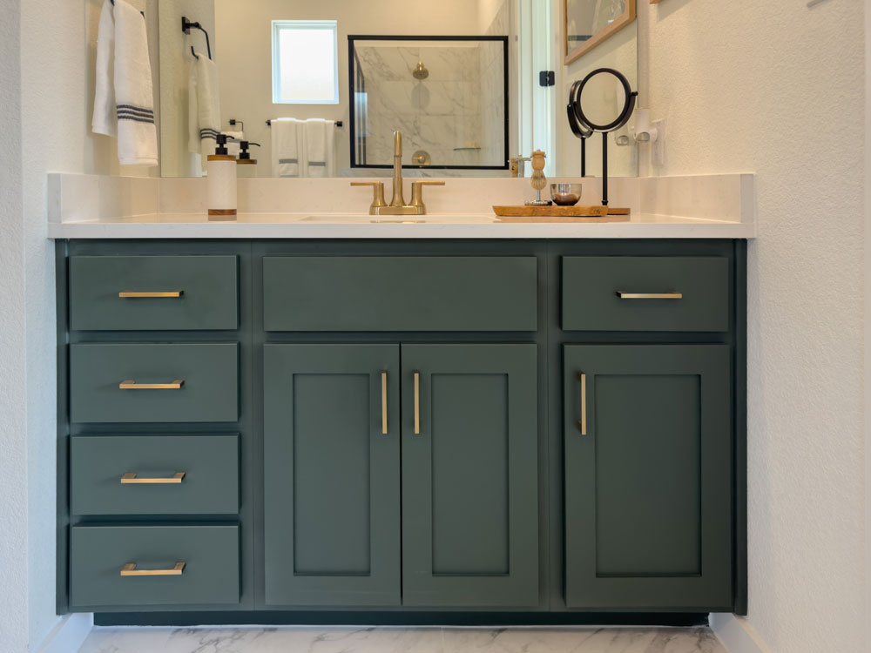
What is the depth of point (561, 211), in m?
2.078
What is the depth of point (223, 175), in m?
2.125
